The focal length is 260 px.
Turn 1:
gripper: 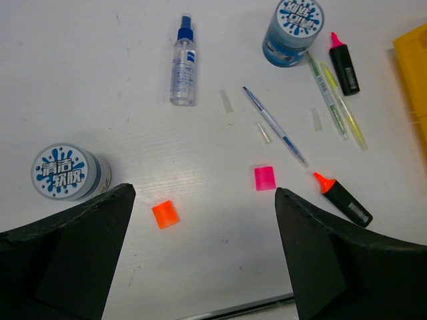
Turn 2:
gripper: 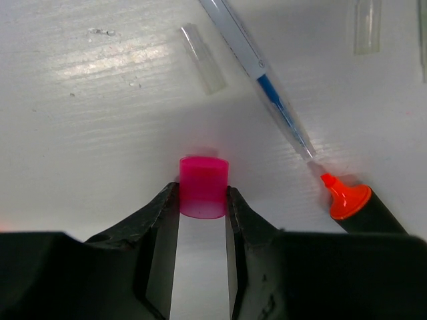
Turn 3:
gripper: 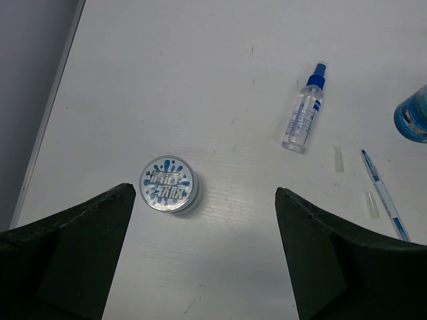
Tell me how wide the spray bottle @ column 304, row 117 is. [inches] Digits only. 1.2
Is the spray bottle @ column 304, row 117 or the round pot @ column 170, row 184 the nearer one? round pot
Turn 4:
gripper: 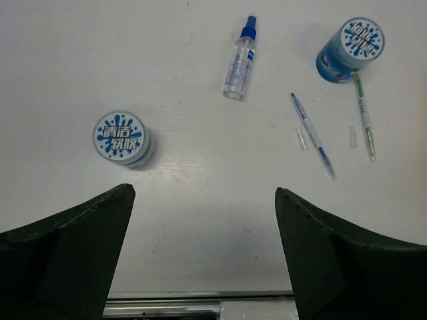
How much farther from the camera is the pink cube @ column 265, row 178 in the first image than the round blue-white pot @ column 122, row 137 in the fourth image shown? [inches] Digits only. 1.9
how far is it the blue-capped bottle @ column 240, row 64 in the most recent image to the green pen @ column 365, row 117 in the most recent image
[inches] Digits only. 8.3
